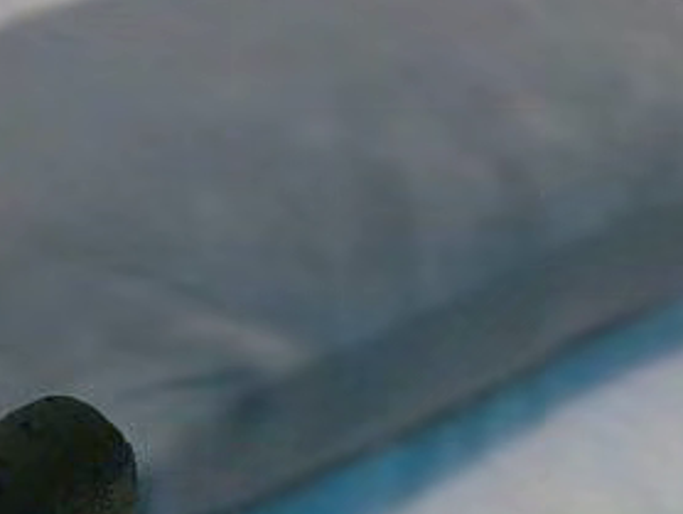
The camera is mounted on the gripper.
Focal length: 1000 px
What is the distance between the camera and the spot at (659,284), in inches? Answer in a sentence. Along the camera's viewing axis, the spot at (659,284) is 15.7 in out.
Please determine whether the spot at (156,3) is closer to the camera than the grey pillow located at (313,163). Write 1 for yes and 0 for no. 0
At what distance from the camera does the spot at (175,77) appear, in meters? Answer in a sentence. The z-distance from the camera to the spot at (175,77) is 0.303 m.
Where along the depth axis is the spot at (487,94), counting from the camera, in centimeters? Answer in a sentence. The camera is separated from the spot at (487,94) by 32.8 cm.
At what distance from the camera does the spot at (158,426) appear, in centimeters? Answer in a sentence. From where the picture was taken, the spot at (158,426) is about 24.3 cm away.
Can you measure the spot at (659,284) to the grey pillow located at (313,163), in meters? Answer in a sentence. The distance separating the spot at (659,284) and the grey pillow located at (313,163) is roughly 0.179 m.
